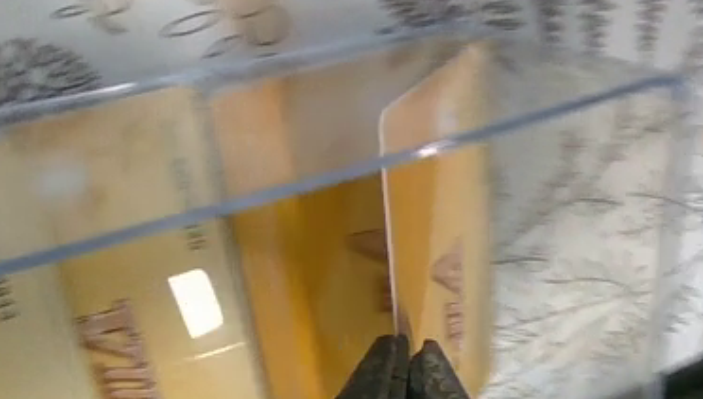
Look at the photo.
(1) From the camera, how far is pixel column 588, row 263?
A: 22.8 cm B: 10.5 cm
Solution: A
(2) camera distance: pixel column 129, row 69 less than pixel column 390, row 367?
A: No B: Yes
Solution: A
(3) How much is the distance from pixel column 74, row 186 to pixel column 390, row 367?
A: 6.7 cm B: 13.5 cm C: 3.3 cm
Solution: A
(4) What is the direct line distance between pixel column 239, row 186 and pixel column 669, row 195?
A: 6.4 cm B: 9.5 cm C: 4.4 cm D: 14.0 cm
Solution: D
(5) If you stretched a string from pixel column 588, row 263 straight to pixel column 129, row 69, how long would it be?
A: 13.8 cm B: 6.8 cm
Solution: A
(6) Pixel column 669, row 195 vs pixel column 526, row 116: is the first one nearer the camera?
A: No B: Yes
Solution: A
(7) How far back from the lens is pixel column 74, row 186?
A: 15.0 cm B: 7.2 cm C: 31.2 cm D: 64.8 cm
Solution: A
